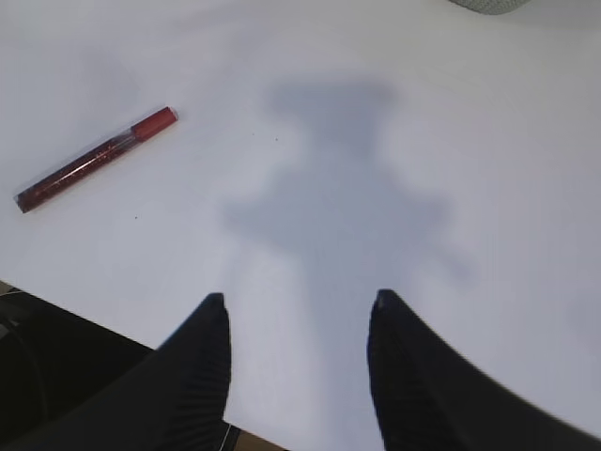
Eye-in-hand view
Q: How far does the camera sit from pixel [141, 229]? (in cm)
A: About 34.4cm from the camera.
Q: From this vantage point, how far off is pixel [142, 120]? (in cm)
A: Roughly 35.7cm from the viewpoint.
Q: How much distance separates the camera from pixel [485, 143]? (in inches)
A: 14.4in.
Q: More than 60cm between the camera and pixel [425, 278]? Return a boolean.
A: False
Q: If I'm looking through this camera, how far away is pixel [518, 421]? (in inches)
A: I'd say 2.6in.
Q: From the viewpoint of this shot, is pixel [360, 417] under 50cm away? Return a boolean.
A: True
